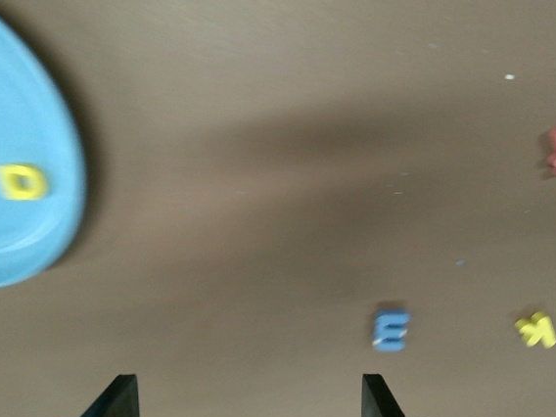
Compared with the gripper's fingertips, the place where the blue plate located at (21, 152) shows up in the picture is higher.
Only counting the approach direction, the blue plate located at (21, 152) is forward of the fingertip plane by 0.089 metres.
